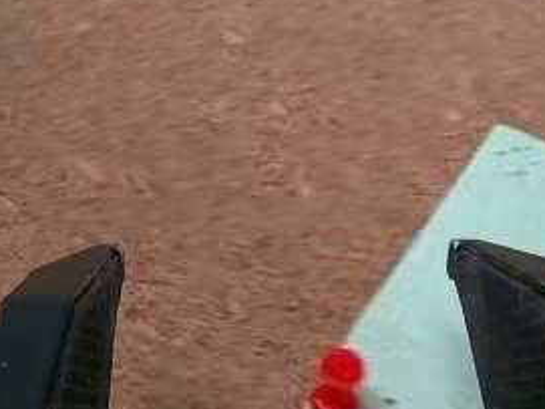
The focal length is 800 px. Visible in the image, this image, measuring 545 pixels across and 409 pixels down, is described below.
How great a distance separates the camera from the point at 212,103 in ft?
0.55

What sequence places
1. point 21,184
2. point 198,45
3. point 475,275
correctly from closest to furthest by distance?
point 475,275
point 21,184
point 198,45

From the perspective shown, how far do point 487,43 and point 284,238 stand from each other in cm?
7.2

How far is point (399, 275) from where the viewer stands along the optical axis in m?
0.14

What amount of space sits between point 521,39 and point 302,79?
2.02 inches

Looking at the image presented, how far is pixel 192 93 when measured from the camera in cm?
16.8

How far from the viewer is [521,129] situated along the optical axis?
16.2cm

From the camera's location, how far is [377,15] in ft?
0.61

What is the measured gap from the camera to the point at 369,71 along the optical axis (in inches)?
6.82

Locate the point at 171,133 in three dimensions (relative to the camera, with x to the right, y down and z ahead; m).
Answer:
(-0.021, -0.014, 0.160)

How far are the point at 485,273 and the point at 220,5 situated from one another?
107mm

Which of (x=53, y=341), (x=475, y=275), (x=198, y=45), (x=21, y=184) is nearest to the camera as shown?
(x=53, y=341)

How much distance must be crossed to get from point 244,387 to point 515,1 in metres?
0.12

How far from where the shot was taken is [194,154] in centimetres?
15.7

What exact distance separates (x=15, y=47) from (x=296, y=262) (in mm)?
87

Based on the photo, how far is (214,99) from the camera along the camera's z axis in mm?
167

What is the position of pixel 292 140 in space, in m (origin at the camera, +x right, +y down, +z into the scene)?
(0.004, -0.013, 0.159)

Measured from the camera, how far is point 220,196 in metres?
0.15

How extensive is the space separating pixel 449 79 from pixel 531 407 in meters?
0.10

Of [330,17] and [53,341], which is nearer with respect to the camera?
[53,341]

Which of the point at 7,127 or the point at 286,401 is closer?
the point at 286,401

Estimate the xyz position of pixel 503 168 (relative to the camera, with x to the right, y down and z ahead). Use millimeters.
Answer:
(44, -7, 155)
